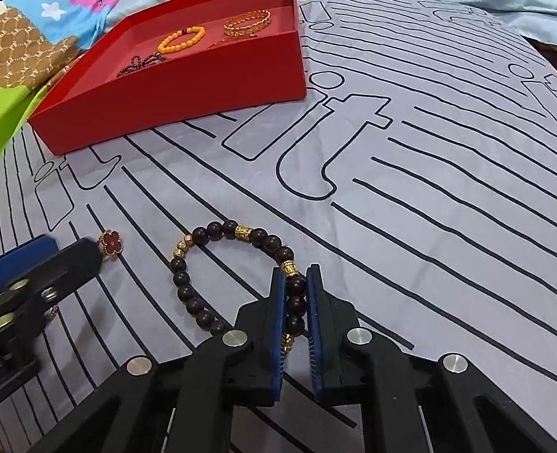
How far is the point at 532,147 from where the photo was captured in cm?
13.7

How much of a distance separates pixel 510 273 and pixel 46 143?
34.5cm

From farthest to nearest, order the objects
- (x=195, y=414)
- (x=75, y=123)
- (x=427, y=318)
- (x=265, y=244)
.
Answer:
(x=75, y=123) → (x=265, y=244) → (x=427, y=318) → (x=195, y=414)

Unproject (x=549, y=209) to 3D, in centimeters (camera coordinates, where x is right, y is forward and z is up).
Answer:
(14.1, 11.5, 0.5)

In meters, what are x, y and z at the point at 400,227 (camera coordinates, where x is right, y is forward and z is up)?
(0.055, 0.132, -0.001)

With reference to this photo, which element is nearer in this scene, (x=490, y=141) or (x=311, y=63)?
(x=490, y=141)

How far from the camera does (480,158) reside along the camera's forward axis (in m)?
0.142

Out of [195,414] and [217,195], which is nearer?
[195,414]

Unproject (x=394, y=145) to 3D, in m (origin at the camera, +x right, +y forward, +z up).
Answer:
(0.064, 0.160, 0.045)

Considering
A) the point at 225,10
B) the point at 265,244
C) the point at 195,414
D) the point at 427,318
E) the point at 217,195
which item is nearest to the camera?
the point at 195,414

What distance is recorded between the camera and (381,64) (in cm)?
20.8

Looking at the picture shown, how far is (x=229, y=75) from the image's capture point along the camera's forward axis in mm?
177

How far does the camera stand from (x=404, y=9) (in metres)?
0.276

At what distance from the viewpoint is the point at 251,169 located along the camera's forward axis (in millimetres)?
170

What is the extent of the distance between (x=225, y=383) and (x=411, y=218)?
10.9 cm

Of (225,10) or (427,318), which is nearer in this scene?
(427,318)

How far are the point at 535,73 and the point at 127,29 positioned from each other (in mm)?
486

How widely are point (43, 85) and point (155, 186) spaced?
0.428 meters

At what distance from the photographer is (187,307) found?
0.130m

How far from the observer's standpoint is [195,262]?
146 mm

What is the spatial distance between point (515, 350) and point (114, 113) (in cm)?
27.7

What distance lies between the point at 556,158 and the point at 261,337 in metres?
0.194

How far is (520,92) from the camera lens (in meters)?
0.164
